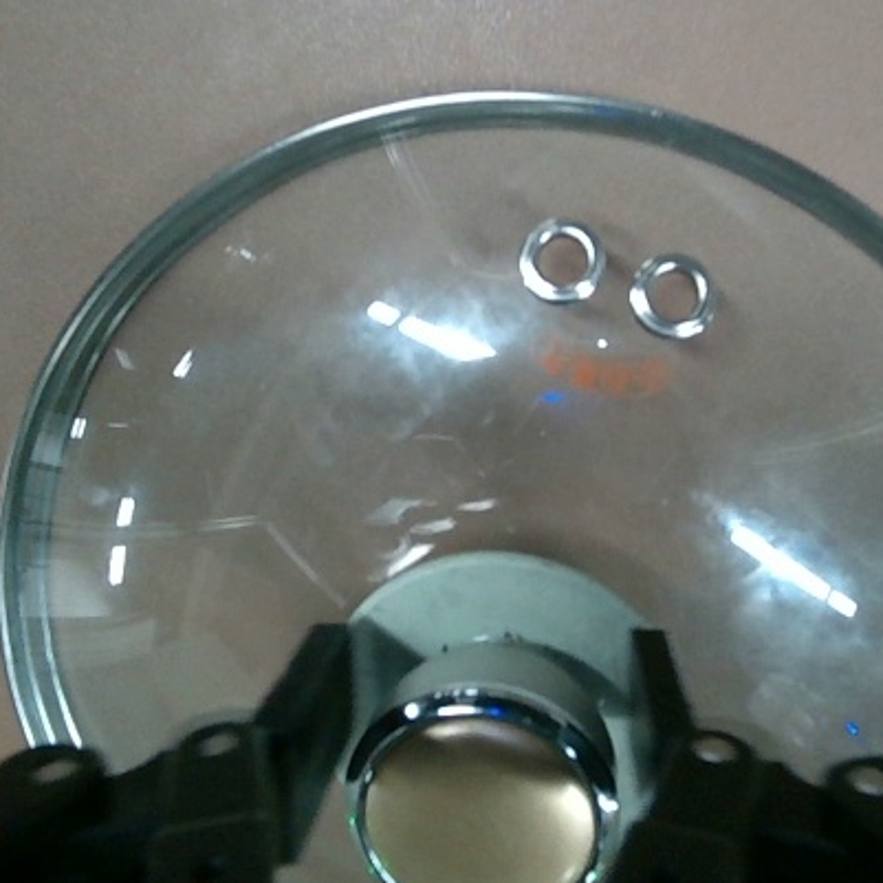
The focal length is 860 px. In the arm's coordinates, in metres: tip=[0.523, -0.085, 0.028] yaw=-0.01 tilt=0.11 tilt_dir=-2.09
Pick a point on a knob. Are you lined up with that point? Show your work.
Knob: pixel (481, 800)
Spot straight below the gripper: (488, 702)
Gap right in the picture ≈ 0.001 m
Gap up in the picture ≈ -0.002 m
Picture right, in the arm's axes = (cos(yaw), sin(yaw)) = (cos(-0.01), sin(-0.01)) = (1.000, -0.010)
Picture up, in the arm's axes = (-sin(yaw), cos(yaw)) = (0.010, 1.000)
Move = gap right * picture right + gap up * picture up = 0.001 * (1.000, -0.010) + (-0.002) * (0.010, 1.000) = (0.001, -0.002) m
Goal = tip + move = (0.523, -0.085) + (0.001, -0.002) = (0.524, -0.087) m
Length of the move = sqrt(0.001^2 + (-0.002)^2) = 0.002 m
Lined up (within 0.02 m)? 0.002 < 0.02, so yes
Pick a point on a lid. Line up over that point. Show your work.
Lid: pixel (536, 481)
Spot straight below the gripper: (488, 702)
Gap right in the picture ≈ 0.008 m
Gap up in the picture ≈ 0.034 m
Picture right, in the arm's axes = (cos(yaw), sin(yaw)) = (cos(-0.01), sin(-0.01)) = (1.000, -0.010)
Picture up, in the arm's axes = (-sin(yaw), cos(yaw)) = (0.010, 1.000)
Move = gap right * picture right + gap up * picture up = 0.008 * (1.000, -0.010) + 0.034 * (0.010, 1.000) = (0.008, 0.034) m
Goal = tip + move = (0.523, -0.085) + (0.008, 0.034) = (0.531, -0.051) m
Length of the move = sqrt(0.008^2 + 0.034^2) = 0.035 m
Already lined up (within 0.02 m)? 0.035 >= 0.02, so no
